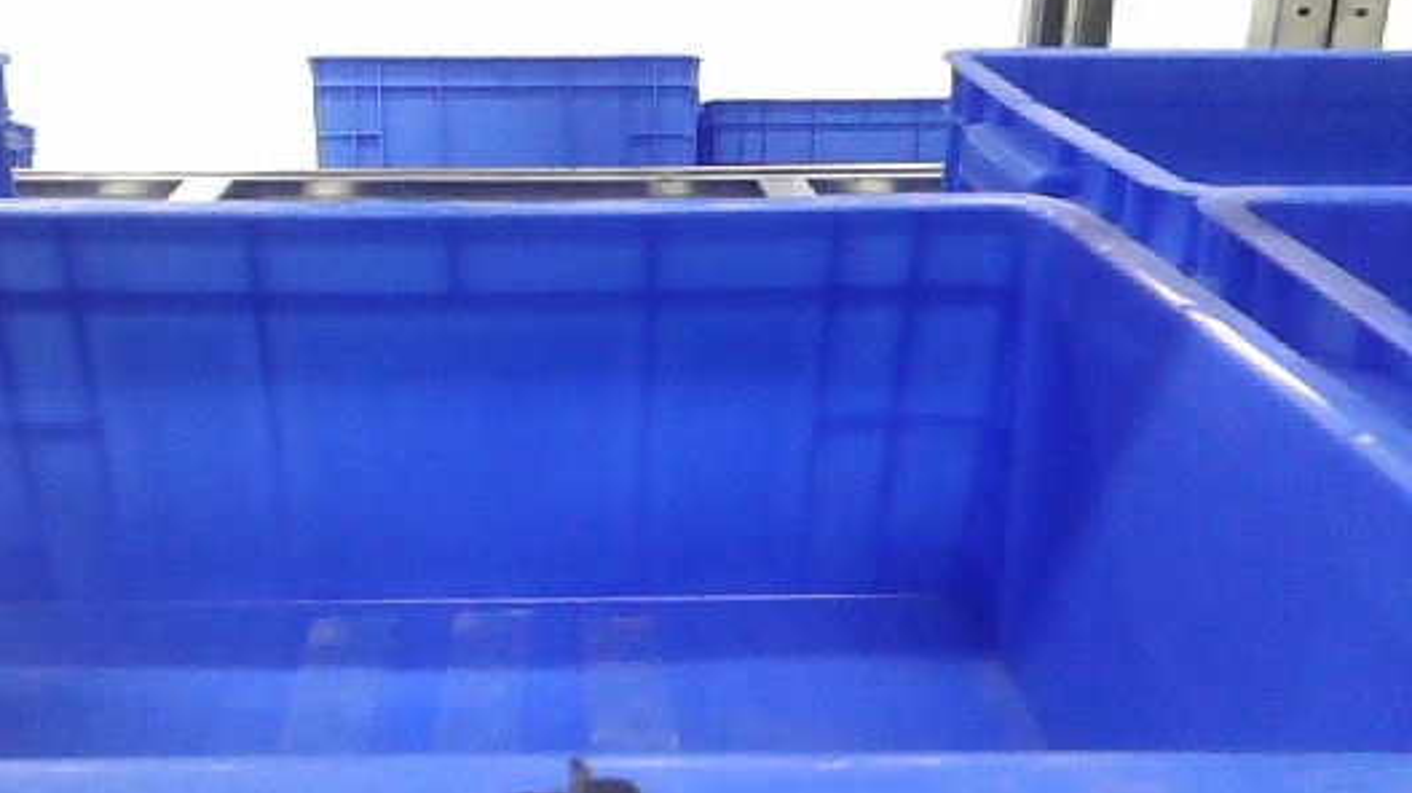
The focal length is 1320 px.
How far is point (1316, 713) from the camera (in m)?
0.300
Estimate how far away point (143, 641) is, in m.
0.503
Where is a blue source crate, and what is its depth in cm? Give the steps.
Position in the image: (389, 113)
Opposite edges: (317, 112), (697, 112)
Size in pixels = 697 - 317 = 380 px
True size ≈ 42.6 cm
Distance = focal length · true size / size in pixels = 1320 · 42.6 / 380 = 148.0 cm
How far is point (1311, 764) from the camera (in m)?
0.186
